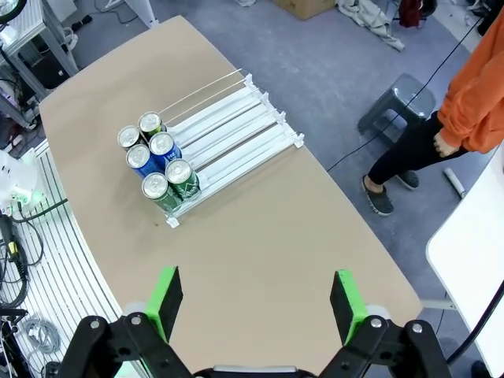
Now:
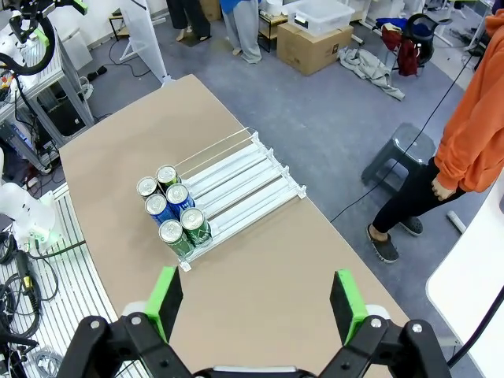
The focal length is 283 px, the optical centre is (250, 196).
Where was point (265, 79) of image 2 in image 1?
[259, 22]
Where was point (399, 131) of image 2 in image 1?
[399, 81]
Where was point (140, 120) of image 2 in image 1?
[123, 66]
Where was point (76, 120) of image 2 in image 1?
[60, 72]
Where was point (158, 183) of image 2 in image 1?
[141, 133]
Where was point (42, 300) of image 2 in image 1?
[29, 265]
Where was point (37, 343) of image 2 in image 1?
[26, 312]
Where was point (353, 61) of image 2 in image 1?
[352, 8]
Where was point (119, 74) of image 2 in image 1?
[105, 22]
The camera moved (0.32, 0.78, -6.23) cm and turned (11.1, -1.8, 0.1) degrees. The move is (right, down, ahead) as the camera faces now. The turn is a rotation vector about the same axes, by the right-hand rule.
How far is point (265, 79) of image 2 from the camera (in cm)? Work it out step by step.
Match in image 1: (259, 22)
Lens distortion: too large to triangulate
Depth by eye ≈ 225.3 cm
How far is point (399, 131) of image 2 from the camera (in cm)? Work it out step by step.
Match in image 1: (399, 81)
Lens distortion: too large to triangulate
Depth by eye ≈ 147.3 cm
